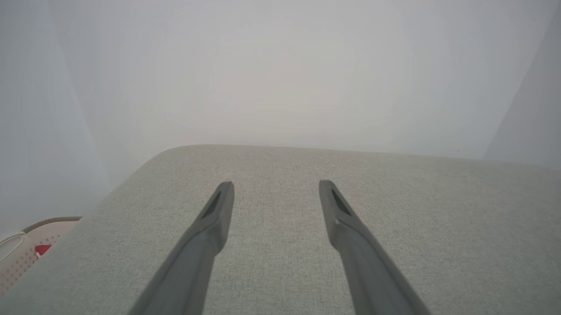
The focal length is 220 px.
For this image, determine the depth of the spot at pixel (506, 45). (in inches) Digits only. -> 21.9
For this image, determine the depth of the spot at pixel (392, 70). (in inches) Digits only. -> 23.6
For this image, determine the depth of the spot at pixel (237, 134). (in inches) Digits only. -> 27.4
